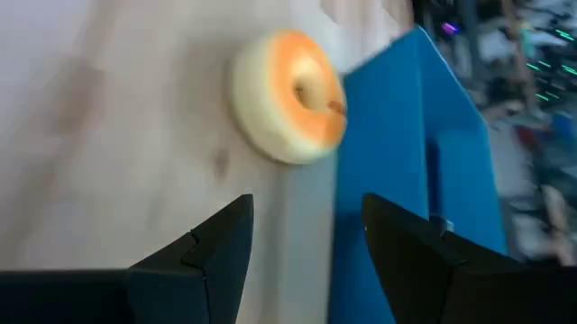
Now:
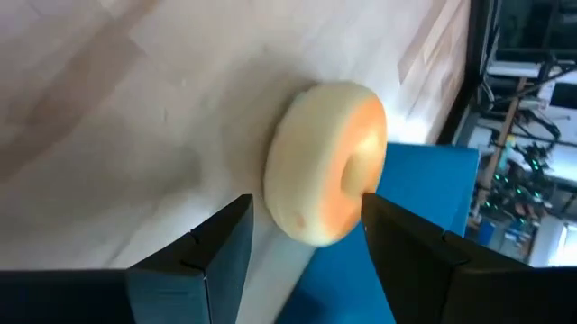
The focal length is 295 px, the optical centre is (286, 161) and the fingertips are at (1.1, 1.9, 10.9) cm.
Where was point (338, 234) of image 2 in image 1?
[323, 140]
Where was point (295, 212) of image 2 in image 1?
[268, 132]
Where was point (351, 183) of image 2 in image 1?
[312, 100]
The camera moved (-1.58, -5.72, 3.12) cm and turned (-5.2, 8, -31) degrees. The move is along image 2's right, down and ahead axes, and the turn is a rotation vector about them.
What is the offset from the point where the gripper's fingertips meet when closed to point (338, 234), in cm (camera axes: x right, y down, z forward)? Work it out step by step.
Same point in image 1: (323, 140)
Lens distortion: small
Without the rotation = (323, 140) rotated by (5.2, -8, 31) degrees = (296, 126)
Disparity in y = 126 - 234 = -108 px
Pixels from centre = 126 - 161 = -35 px
Depth = (focal length * move down - pixels from centre * move ahead) / disparity = (295 * (-5.72) - (-35) * 3.12) / (-108) = (-1687.4 - (-109.2)) / (-108) = -1578.2 / (-108) = 14.6 cm
Right of the camera = (x - centre x) * depth / focal length = (338 - 286) * 14.6 / 295 = 2.6 cm
Down from the camera = (y - centre y) * depth / focal length = (234 - 161) * 14.6 / 295 = 3.6 cm
Offset = (right, down, depth) - fingertips = (2.6, 3.6, 14.6) - (1.1, 1.9, 10.9) = (1.5, 1.7, 3.7) cm
If I closed now, would that point be between the fingertips? no
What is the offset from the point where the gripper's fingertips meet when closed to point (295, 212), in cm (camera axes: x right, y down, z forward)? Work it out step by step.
Same point in image 1: (268, 132)
Lens distortion: small
Without the rotation = (268, 132) rotated by (5.2, -8, 31) degrees = (253, 89)
Disparity in y = 89 - 212 = -123 px
Pixels from centre = 89 - 161 = -72 px
Depth = (focal length * move down - pixels from centre * move ahead) / disparity = (295 * (-5.72) - (-72) * 3.12) / (-123) = (-1687.4 - (-224.64)) / (-123) = -1462.76 / (-123) = 11.9 cm
Right of the camera = (x - centre x) * depth / focal length = (295 - 286) * 11.9 / 295 = 0.4 cm
Down from the camera = (y - centre y) * depth / focal length = (212 - 161) * 11.9 / 295 = 2.1 cm
Offset = (right, down, depth) - fingertips = (0.4, 2.1, 11.9) - (1.1, 1.9, 10.9) = (-0.7, 0.2, 1.0) cm
If I closed now, would that point be between the fingertips? maybe
